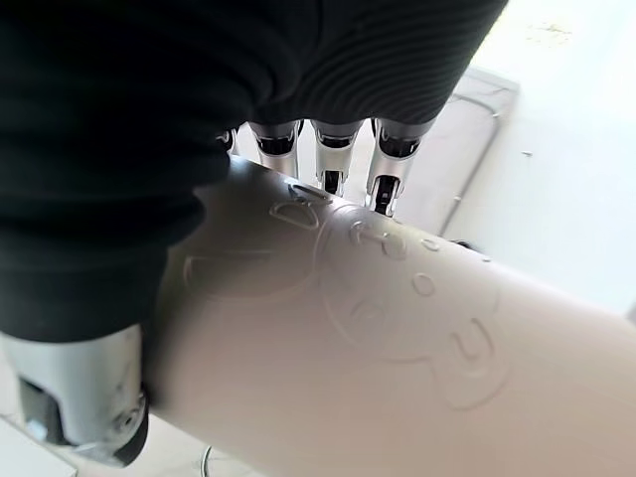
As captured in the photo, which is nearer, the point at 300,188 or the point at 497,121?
the point at 300,188

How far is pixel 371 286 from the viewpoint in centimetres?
9.0

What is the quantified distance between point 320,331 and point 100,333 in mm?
51

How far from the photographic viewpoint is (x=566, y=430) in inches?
2.92

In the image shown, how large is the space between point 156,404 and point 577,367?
11.0 centimetres

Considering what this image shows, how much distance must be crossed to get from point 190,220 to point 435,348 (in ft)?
0.223

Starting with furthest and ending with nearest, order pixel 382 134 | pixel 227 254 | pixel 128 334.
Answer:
pixel 382 134 > pixel 227 254 > pixel 128 334

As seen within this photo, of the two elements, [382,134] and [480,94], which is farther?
[480,94]

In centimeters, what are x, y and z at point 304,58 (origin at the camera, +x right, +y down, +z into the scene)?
(0.0, -3.9, 6.2)

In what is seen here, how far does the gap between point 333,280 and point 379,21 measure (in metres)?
0.061

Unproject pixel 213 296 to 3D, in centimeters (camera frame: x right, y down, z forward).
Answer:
(-2.5, 1.1, 8.5)

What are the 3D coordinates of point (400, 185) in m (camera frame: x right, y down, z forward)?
(0.045, -0.032, 0.146)

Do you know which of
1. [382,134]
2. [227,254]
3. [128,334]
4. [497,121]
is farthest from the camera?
[497,121]

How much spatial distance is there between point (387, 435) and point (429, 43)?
0.089 m

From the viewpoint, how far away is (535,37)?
0.603 m

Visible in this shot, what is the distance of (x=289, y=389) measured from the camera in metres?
0.083

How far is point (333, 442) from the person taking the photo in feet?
0.266

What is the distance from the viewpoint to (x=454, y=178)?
26.80 inches

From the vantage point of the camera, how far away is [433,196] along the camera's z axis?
0.697m

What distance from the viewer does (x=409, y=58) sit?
0.064 m

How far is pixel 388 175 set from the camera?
0.440ft

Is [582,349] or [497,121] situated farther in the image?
[497,121]

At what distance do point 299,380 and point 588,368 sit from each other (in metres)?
0.073
